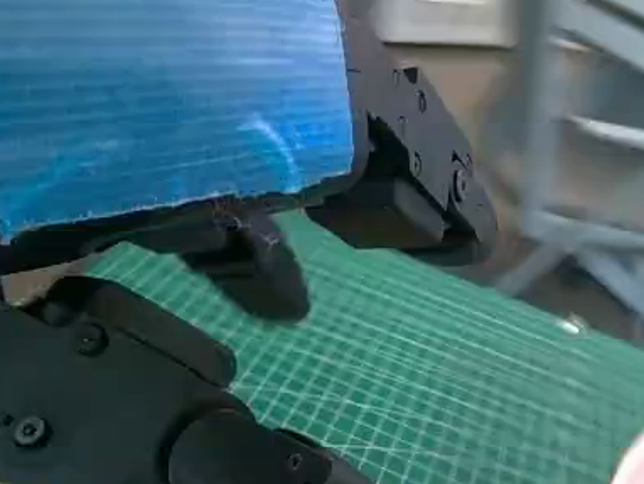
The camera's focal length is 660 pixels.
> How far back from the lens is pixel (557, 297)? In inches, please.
About 62.6 inches.
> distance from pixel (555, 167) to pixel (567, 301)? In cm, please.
About 62.0 centimetres.
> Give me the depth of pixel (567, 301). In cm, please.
About 158.4 centimetres.
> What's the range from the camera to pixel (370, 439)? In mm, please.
About 298 millimetres.
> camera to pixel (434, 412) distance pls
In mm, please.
About 319 millimetres.
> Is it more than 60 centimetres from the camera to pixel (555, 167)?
Yes.
